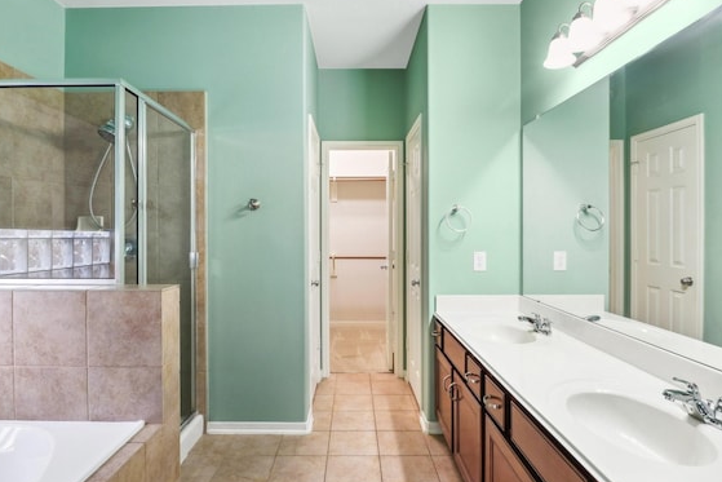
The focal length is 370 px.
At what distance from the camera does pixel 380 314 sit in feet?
16.2

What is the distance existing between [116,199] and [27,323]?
1.85 feet

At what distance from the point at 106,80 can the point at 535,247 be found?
230 centimetres

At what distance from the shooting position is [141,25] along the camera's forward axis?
2.31 m

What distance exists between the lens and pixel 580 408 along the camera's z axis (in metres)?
1.14

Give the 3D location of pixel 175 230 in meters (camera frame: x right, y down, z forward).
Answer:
(-1.07, -0.06, 2.10)

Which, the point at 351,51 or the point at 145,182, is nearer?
the point at 145,182

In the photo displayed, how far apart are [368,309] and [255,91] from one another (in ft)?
11.0

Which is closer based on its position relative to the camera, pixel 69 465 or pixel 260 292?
pixel 69 465

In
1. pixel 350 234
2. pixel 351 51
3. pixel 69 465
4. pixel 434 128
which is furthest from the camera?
pixel 350 234

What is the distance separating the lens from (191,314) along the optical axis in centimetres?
225

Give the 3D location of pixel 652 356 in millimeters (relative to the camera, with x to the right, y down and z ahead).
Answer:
(1008, 396, 1277)

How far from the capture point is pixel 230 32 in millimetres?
2307

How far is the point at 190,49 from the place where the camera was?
2.31 meters

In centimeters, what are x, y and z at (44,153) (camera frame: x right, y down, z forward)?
(-167, -46, 190)

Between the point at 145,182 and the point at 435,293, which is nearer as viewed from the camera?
the point at 145,182

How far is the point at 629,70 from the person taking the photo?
1406 mm

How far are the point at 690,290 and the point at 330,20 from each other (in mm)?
2432

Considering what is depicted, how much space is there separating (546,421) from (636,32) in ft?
4.79

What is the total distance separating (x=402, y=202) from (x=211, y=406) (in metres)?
2.09

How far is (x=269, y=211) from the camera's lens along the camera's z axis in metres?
2.30

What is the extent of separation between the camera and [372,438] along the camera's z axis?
2.28 m

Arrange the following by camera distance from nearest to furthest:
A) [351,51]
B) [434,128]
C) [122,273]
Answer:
[122,273] < [434,128] < [351,51]
